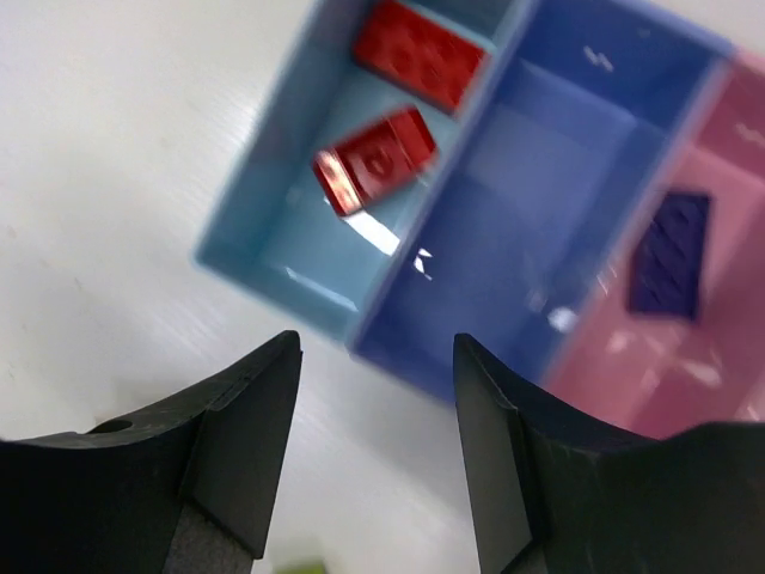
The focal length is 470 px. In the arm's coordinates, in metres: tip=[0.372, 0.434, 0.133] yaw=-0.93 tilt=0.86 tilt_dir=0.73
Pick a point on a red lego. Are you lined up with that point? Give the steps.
Red lego: pixel (360, 170)
Going straight down, the gripper lands at: (405, 316)
Gap right in the picture ≈ -0.020 m
Gap up in the picture ≈ 0.074 m
Picture right, in the arm's axes = (cos(yaw), sin(yaw)) = (cos(-0.93), sin(-0.93)) = (0.598, -0.802)
Picture up, in the arm's axes = (-sin(yaw), cos(yaw)) = (0.802, 0.598)
Move = gap right * picture right + gap up * picture up = -0.020 * (0.598, -0.802) + 0.074 * (0.802, 0.598) = (0.047, 0.060) m
New position = tip + move = (0.372, 0.434) + (0.047, 0.060) = (0.419, 0.494) m
Length of the move = sqrt(0.047^2 + 0.060^2) = 0.076 m
Lined up (within 0.02 m)? 0.076 >= 0.02, so no
